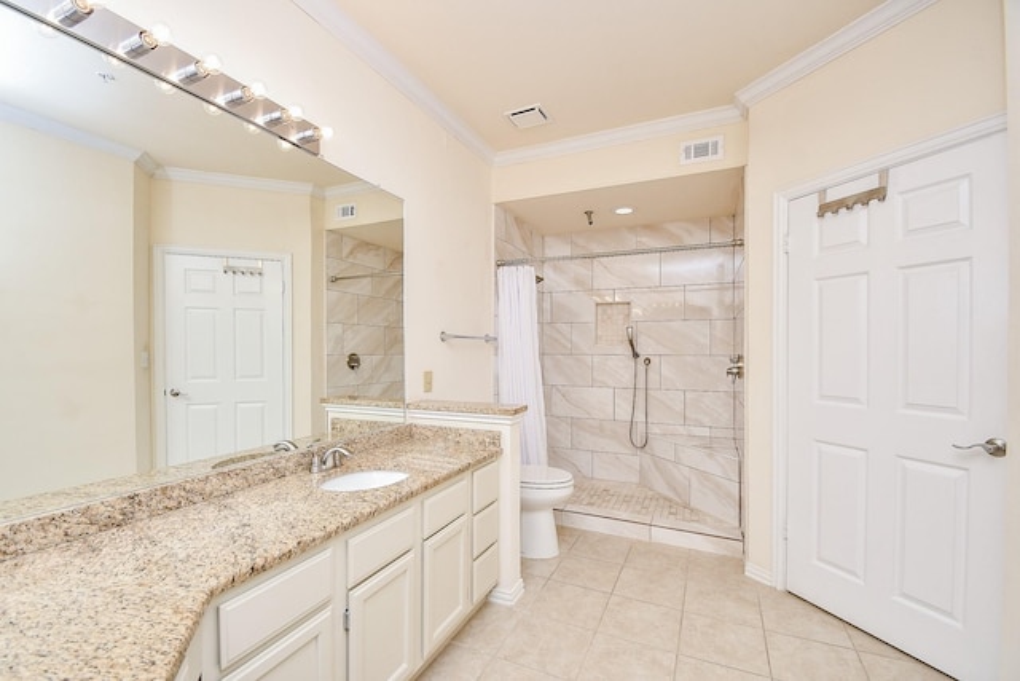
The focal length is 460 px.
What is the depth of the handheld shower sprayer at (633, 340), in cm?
404.3
